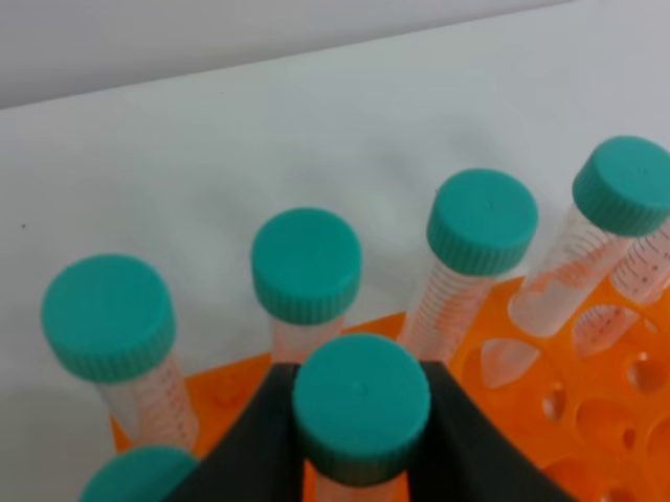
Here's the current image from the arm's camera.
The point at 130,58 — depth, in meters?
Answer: 0.337
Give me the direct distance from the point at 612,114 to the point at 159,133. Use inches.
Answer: 8.8
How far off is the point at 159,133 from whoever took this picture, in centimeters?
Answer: 30.9
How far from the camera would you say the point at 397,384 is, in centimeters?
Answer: 9.1
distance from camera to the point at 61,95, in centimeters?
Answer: 33.9
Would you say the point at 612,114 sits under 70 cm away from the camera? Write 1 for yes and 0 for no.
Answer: 1
